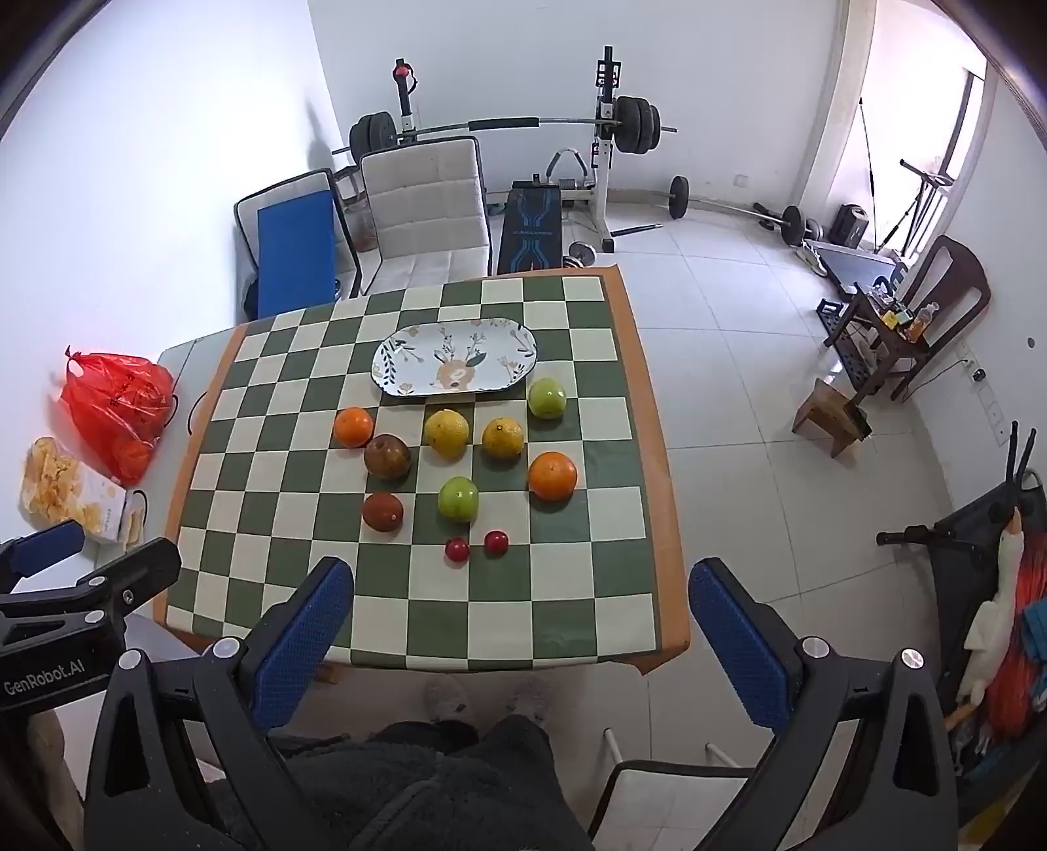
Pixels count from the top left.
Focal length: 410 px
Which one is more in the foreground, the green apple at pixel (459, 497) or the oval patterned plate?
(A) the oval patterned plate
(B) the green apple
Answer:
(B) the green apple
I'm curious how wide the green apple at pixel (459, 497) is.
(A) 10.6cm
(B) 22.0cm
(C) 2.5cm
(D) 5.1cm
Answer:
(D) 5.1cm
How much is the distance from the oval patterned plate at pixel (463, 355) to the green apple at pixel (459, 497)?
(A) 26.4cm
(B) 6.8cm
(C) 13.4cm
(D) 52.2cm
Answer:
(A) 26.4cm
